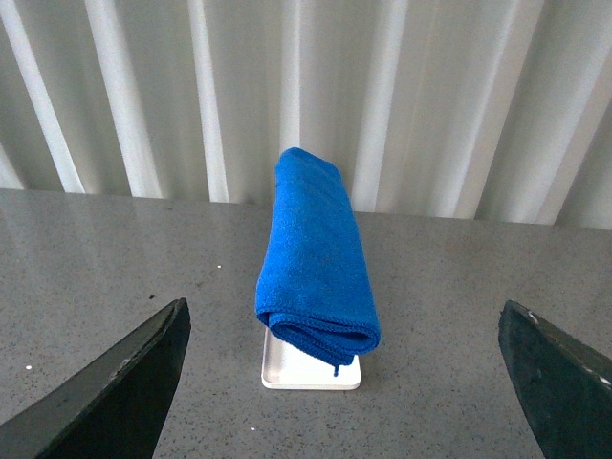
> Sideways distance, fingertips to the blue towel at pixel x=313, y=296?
Left 0.1 in
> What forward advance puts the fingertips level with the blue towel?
6.6 in
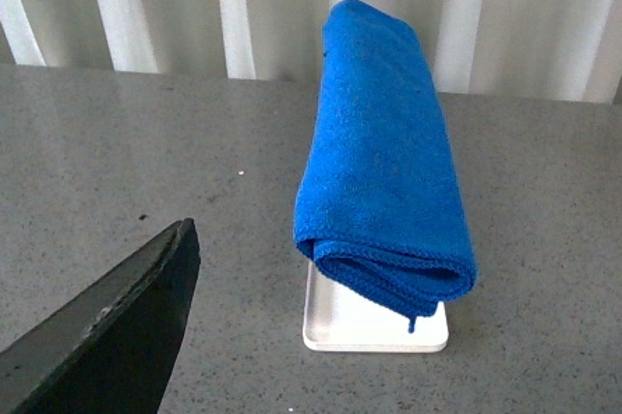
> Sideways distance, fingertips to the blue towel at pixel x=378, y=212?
Left 0.1 in
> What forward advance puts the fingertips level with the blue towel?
6.7 in
